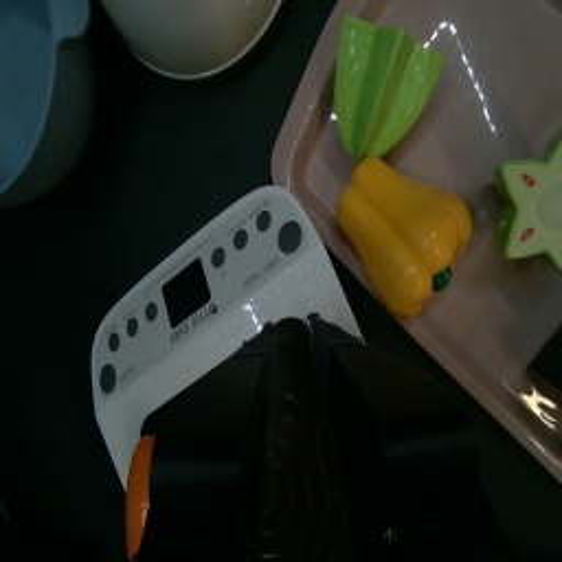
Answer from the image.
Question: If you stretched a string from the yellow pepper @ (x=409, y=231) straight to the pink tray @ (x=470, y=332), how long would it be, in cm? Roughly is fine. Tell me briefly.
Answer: Straight line: 7 centimeters.

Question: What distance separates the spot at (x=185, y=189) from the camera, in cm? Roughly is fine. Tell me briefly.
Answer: Estimated at 22 centimeters.

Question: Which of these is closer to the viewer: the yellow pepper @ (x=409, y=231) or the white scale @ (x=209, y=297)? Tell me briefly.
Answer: Looks like the yellow pepper.

